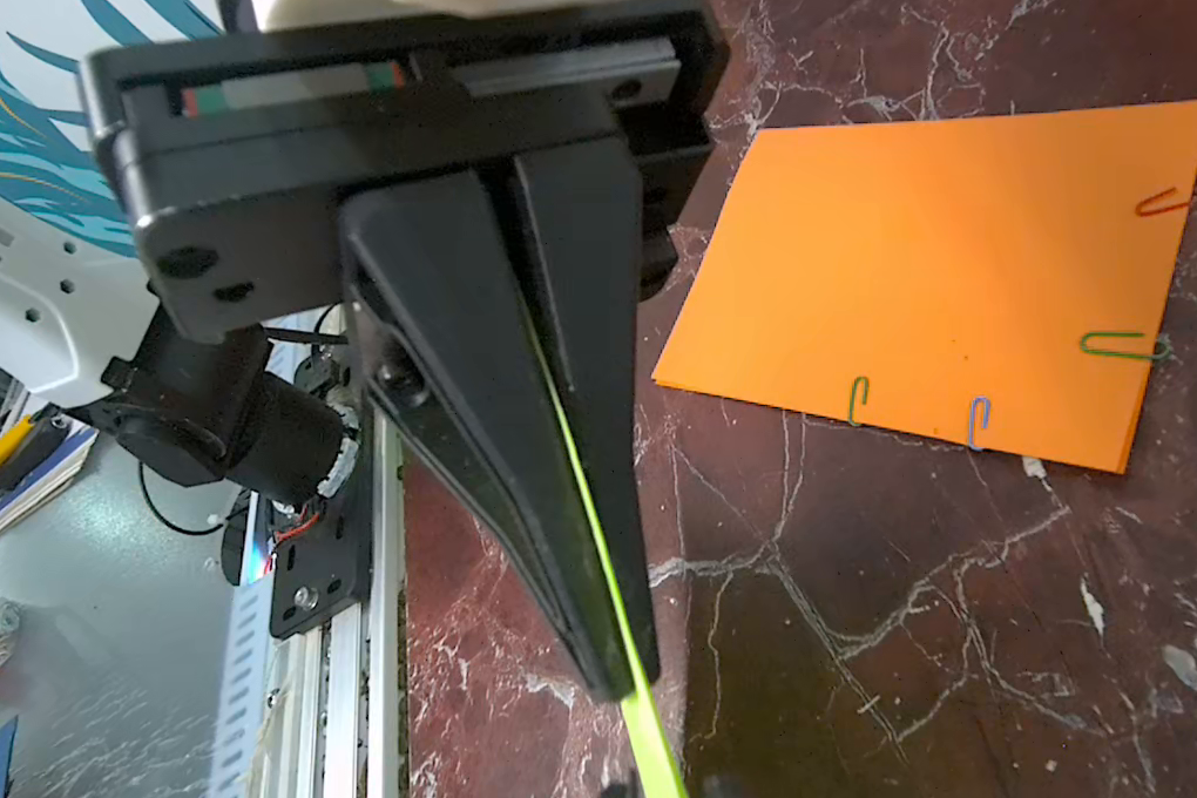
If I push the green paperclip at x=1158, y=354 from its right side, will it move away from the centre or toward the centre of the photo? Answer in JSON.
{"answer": "toward the centre"}

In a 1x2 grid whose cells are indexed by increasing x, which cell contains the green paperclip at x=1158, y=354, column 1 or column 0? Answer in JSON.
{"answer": "column 1"}

